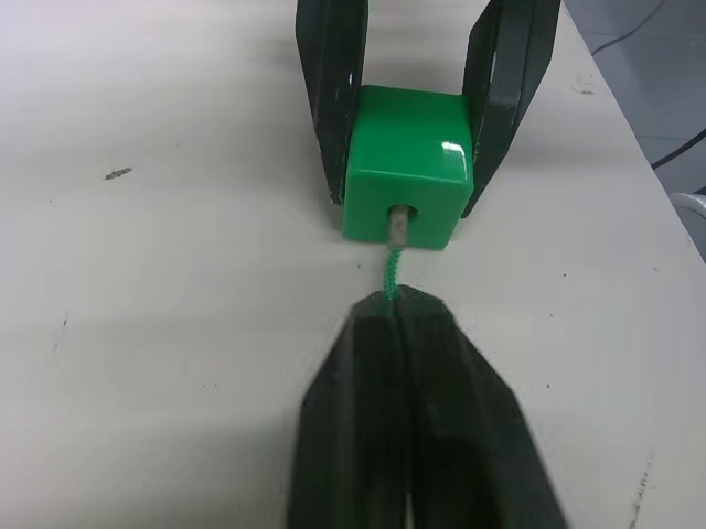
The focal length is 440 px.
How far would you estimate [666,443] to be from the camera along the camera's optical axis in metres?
0.092

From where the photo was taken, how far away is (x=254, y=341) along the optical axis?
3.88 inches

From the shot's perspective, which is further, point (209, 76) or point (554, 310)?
point (209, 76)

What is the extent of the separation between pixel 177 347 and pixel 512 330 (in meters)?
0.078

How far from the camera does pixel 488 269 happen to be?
11.2cm

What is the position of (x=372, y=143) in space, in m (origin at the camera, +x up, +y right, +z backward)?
(0.026, 0.004, -0.095)

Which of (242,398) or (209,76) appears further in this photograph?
(209,76)

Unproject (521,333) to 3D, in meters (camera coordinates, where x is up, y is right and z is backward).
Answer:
(-0.016, 0.040, -0.103)

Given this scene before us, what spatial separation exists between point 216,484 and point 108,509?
20 millimetres

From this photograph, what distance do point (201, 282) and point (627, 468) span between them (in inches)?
4.04

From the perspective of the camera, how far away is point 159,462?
0.279ft

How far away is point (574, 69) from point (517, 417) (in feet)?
0.486

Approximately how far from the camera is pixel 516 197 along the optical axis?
125mm

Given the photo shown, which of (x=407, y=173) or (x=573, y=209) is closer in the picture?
(x=407, y=173)

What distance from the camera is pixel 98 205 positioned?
0.117 m

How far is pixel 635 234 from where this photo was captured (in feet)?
0.398

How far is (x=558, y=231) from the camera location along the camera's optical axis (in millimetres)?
120
